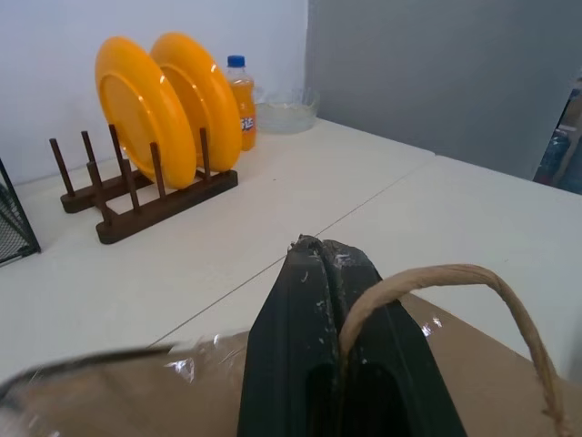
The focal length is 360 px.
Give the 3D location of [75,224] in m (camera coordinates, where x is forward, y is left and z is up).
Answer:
(0.429, 0.260, -0.005)

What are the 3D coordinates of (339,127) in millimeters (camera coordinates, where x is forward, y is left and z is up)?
(762, -100, 196)

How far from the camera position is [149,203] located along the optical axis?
435mm

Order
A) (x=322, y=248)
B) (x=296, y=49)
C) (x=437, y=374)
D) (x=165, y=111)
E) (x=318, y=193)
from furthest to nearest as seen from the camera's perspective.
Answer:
(x=296, y=49) → (x=318, y=193) → (x=165, y=111) → (x=322, y=248) → (x=437, y=374)

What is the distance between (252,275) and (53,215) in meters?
0.275

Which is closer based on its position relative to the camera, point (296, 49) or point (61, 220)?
point (61, 220)

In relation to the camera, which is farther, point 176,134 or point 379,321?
point 176,134

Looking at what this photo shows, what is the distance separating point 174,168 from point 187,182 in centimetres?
3.0

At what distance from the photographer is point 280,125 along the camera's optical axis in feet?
2.337

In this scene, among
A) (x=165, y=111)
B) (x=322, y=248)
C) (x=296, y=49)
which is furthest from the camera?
(x=296, y=49)

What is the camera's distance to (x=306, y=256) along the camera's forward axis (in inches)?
3.14

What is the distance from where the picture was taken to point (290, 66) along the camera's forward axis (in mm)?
804

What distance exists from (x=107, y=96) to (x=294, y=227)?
27.1 centimetres

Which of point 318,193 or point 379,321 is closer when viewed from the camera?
point 379,321

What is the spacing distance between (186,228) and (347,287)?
0.386 metres

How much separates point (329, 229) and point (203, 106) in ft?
0.685

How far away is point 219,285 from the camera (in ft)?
1.157

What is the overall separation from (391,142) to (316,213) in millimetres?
314

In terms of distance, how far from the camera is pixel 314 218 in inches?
17.89

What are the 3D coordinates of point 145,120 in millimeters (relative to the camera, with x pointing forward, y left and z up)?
(385, 159, 108)

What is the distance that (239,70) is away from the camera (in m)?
0.559

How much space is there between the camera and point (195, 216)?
17.71 inches

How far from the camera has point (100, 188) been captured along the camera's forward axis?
1.325 feet
